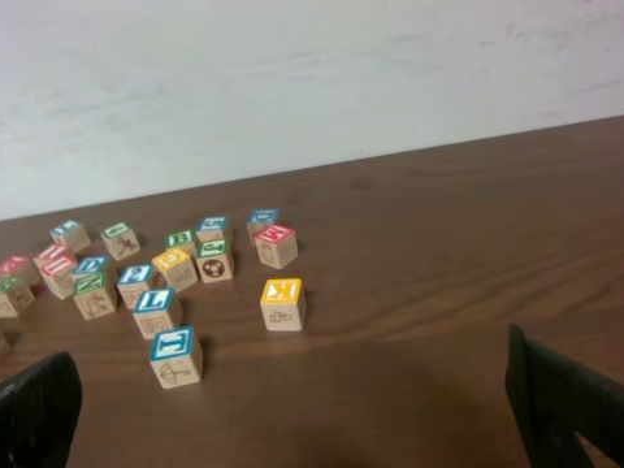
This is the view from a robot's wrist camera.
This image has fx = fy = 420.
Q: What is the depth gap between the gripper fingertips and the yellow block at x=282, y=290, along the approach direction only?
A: about 8.6 in
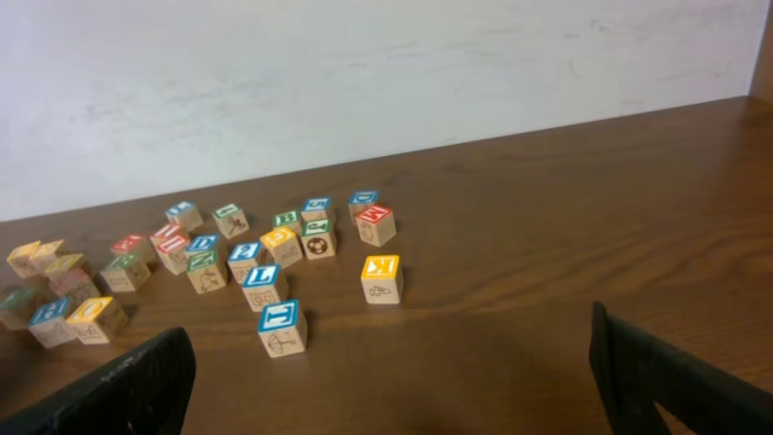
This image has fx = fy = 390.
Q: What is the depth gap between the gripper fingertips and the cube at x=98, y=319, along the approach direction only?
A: about 8.1 in
